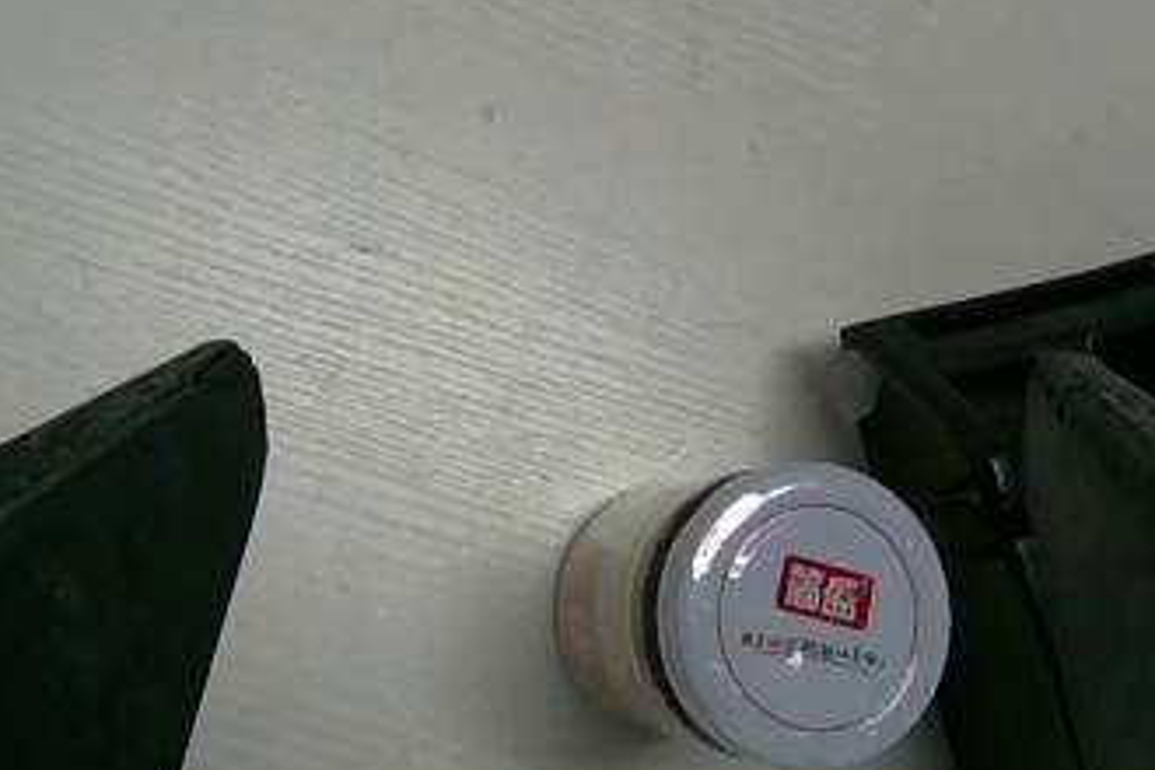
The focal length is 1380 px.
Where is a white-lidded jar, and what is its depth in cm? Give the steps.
Pixel: (757, 610)
Opposite edges: (752, 474), (752, 757)
Apparent span = 757 - 474 = 283 px
Real span ~ 5.5 cm
Depth = focal length * real span / apparent span = 1380 * 5.5 / 283 = 26.8 cm
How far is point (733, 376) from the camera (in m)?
0.386
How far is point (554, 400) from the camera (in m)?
0.366
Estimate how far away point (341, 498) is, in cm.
34.2
